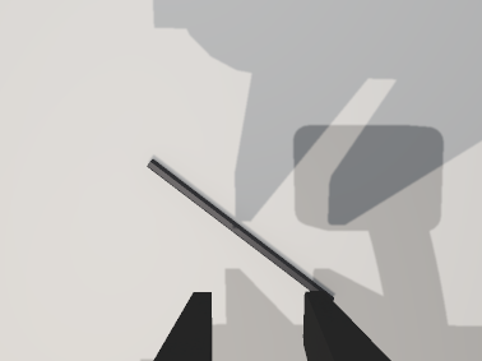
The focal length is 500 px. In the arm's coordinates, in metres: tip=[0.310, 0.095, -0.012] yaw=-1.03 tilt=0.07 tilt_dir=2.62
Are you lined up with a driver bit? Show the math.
Driver bit: at (233, 227)
Where the gripper would land: (255, 251)
Offset right in the picture: about -0.008 m
Offset up in the picture: about 0.010 m
Picture right, in the arm's axes = (cos(yaw), sin(yaw)) = (cos(-1.03), sin(-1.03)) = (0.515, -0.857)
Picture up, in the arm's axes = (-sin(yaw), cos(yaw)) = (0.857, 0.515)
Move = offset right * picture right + offset up * picture up = -0.008 * (0.515, -0.857) + 0.010 * (0.857, 0.515) = (0.004, 0.012) m
New position = tip + move = (0.310, 0.095) + (0.004, 0.012) = (0.314, 0.107) m
Length of the move = sqrt(0.004^2 + 0.012^2) = 0.013 m
Lined up (within 0.02 m)? 0.013 < 0.02, so yes
